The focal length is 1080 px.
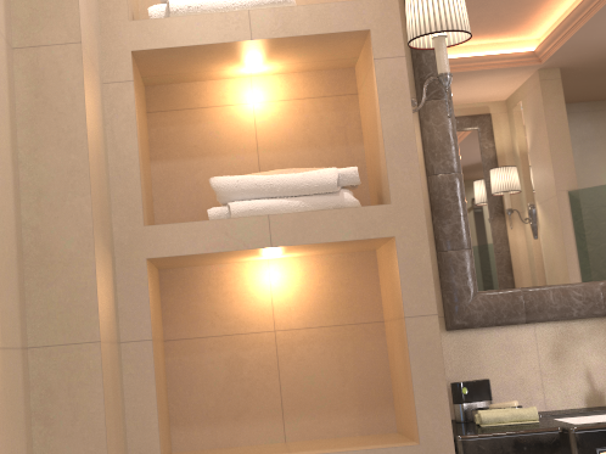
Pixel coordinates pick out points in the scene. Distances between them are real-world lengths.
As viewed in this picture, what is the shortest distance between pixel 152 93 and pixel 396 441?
3.79 feet

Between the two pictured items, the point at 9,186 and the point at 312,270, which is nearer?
the point at 9,186

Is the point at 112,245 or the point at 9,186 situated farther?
the point at 112,245

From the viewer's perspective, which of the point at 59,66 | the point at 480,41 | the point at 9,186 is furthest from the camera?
the point at 480,41

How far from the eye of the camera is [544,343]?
3.14 meters

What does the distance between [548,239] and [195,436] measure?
1.14 m

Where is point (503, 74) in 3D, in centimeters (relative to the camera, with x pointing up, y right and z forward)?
(45, 59, 320)

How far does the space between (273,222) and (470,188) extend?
0.77 meters

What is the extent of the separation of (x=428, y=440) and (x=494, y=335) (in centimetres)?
62

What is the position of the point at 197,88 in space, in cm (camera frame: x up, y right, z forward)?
(39, -30, 304)

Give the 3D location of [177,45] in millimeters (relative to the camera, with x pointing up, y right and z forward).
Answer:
(455, -316, 2673)

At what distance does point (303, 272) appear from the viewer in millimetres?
3004

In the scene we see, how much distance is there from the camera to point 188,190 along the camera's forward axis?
3.01m

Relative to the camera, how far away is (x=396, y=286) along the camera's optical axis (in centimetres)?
272

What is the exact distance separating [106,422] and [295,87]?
1223 millimetres

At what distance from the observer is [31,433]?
2177mm

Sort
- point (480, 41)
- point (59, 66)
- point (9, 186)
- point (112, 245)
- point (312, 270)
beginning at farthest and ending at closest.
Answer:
point (480, 41), point (312, 270), point (112, 245), point (59, 66), point (9, 186)

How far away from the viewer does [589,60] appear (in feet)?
10.6

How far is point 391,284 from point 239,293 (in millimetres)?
444

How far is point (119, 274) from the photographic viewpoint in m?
2.60

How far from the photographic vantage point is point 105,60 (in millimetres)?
2658

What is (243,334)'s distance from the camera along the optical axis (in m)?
2.98

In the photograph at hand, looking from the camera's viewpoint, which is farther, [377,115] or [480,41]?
[480,41]
